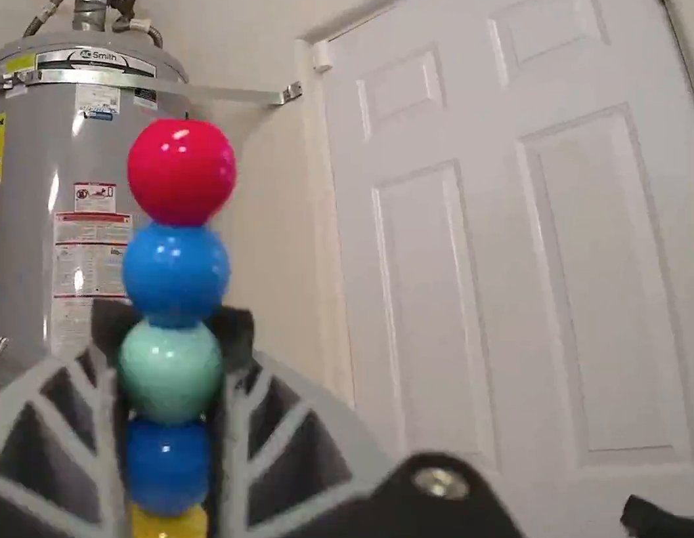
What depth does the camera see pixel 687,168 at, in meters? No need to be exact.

1.16 m.

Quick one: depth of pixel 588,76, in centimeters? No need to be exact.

129 cm.

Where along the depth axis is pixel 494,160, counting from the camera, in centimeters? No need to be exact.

140 cm.

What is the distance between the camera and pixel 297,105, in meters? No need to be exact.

1.70 m.

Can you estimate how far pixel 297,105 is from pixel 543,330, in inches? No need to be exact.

33 in.

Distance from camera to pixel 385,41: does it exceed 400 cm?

No.

